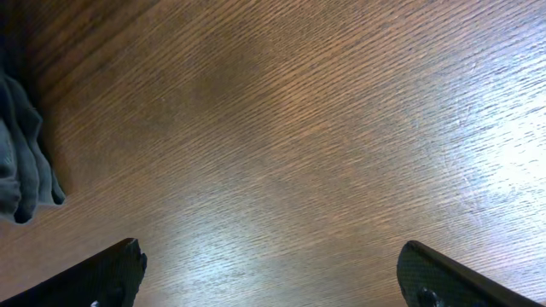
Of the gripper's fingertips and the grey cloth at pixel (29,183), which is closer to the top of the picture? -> The grey cloth at pixel (29,183).
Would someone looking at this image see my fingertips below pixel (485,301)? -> No.
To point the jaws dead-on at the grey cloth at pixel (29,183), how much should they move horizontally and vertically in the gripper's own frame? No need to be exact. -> Left by 19 centimetres, down by 4 centimetres.
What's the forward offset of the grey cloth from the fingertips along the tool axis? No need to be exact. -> 12 centimetres.
